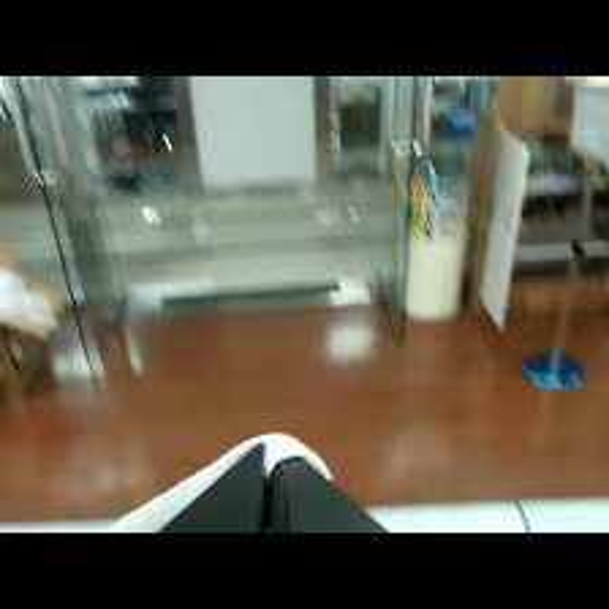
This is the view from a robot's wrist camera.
<question>Depth reading at pixel [131, 444] (m)? Tell me briefly.</question>
<answer>Depth: 1.13 m.</answer>
<question>What is the distance between the camera and pixel [501, 488] (m)? Answer in a sentence.</question>
<answer>The depth is 0.97 m.</answer>
<question>please estimate depth for pixel [468, 316]
(Unit: m) Tell me briefly.</question>
<answer>Maybe 1.44 m.</answer>
<question>Which of pixel [373, 371] or pixel [373, 284] is the shorter distance from the camera? Tell me briefly.</question>
<answer>Should be pixel [373, 371].</answer>
<question>Straight-line distance, pixel [131, 444] to pixel [501, 488] (m)? Tell me briefly.</question>
<answer>Estimated: 0.63 m.</answer>
